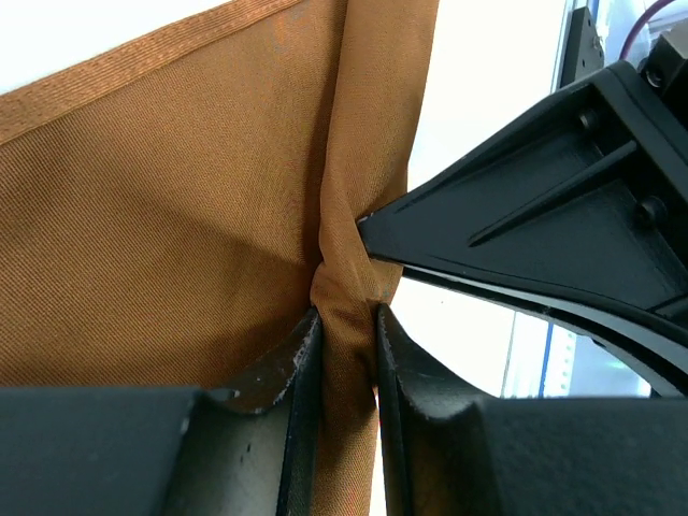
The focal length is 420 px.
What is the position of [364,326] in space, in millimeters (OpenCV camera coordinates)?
(5, 21, 136)

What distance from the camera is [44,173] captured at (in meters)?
0.091

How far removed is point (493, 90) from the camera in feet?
0.818

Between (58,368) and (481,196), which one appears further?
(481,196)

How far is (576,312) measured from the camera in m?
0.114

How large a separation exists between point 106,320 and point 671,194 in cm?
14.0

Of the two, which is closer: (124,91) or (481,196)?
(124,91)

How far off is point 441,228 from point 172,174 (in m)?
0.078

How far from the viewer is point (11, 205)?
0.286ft

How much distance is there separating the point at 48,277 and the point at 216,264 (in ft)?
0.135

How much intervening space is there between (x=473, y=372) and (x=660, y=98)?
0.175 m

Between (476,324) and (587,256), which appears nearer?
(587,256)

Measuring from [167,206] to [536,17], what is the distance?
0.299 m

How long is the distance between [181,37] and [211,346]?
8.6cm

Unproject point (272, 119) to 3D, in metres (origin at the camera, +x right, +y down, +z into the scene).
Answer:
(-0.025, -0.045, 0.135)

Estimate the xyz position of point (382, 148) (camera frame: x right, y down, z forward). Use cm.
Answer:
(1.1, -3.8, 14.6)

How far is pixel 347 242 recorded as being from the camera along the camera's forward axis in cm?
13.6

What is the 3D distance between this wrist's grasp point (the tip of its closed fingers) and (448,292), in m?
0.089

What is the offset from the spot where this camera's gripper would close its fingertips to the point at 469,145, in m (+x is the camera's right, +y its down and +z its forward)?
(0.067, -0.081, 0.081)

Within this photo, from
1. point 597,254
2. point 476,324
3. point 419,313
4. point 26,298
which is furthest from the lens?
point 476,324

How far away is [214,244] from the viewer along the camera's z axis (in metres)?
0.122

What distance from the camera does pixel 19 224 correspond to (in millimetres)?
88

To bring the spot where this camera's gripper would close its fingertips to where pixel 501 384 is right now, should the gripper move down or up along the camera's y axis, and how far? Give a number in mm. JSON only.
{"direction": "down", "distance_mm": 62}

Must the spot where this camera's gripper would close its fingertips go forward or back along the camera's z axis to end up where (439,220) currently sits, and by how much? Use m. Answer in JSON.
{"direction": "back", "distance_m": 0.019}

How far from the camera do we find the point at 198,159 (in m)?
0.117

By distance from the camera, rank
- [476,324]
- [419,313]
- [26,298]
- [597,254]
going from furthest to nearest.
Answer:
[476,324]
[419,313]
[597,254]
[26,298]

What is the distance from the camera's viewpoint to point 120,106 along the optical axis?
4.01 inches
